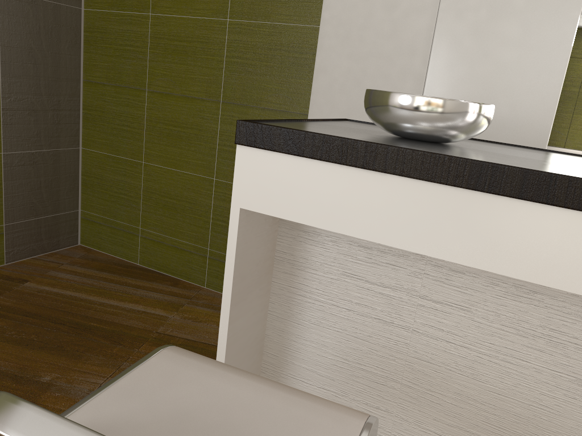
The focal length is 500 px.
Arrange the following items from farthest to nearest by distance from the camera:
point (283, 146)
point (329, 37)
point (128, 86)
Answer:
point (128, 86), point (329, 37), point (283, 146)

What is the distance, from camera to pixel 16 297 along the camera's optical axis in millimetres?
2575

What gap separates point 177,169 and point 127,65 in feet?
2.24

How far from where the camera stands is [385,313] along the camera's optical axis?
1252mm

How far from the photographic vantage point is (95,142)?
10.4 feet

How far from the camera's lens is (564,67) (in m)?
1.96

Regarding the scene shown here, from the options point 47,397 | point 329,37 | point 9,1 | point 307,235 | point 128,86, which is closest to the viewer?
point 307,235

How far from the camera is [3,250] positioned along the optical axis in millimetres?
2914

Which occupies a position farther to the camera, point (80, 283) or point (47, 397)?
point (80, 283)

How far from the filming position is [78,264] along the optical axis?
10.1ft

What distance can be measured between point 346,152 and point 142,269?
240 centimetres

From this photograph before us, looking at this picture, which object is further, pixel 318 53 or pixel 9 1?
pixel 9 1

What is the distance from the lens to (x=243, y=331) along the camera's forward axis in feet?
4.28

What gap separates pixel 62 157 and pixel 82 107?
34 centimetres

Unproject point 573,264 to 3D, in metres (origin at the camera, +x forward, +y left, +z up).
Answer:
(0.86, -0.48, -0.08)

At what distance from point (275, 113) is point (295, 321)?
56.7 inches

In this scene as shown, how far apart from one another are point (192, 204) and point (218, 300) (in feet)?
1.87

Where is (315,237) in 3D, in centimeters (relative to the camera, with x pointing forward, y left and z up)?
(130, -6, -5)

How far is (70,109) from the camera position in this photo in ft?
10.2

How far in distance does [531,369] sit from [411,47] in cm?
154

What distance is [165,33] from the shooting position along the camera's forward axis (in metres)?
2.78

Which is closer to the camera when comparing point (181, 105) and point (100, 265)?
point (181, 105)

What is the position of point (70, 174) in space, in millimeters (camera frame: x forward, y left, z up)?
(3209, 1406, 277)
